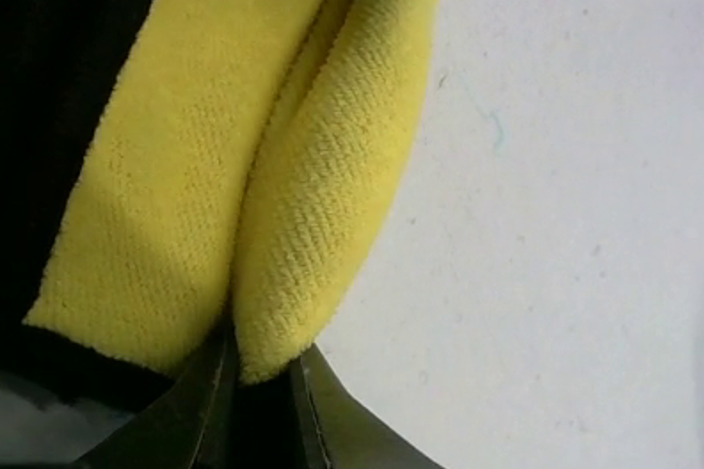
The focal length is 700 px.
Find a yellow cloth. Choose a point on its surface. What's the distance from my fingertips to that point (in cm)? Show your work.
Where the fingertips would meet: at (261, 353), depth ≈ 14.9 cm
Yellow cloth: at (248, 155), depth ≈ 14.7 cm
Forward = object depth − fingertip depth = 14.7 − 14.9 = -0.2 cm
Right of the fingertips ≈ -0.3 cm
Down from the fingertips ≈ -4.2 cm
Total distance = √(forward² + right² + down²) = √((-0.2)² + (-0.3)² + (-4.2)²) = 4.2 cm
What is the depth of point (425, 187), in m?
0.21
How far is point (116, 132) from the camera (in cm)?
13.0
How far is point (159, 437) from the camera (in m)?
0.09
